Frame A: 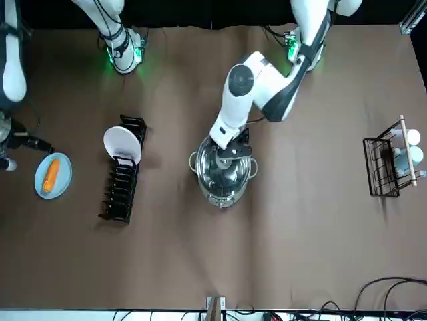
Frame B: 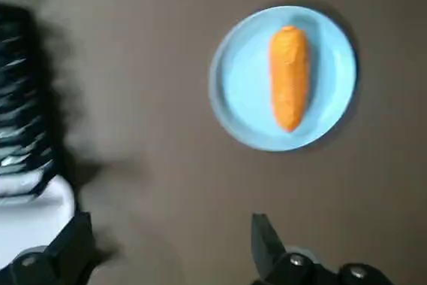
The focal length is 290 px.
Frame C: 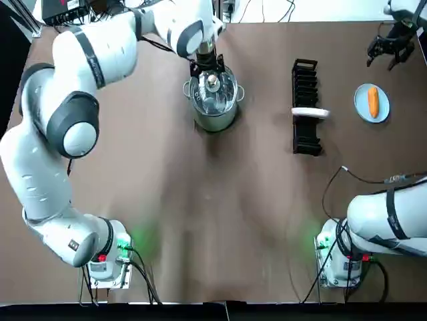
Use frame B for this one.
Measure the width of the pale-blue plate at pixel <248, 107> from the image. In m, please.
Something like 0.190 meters.
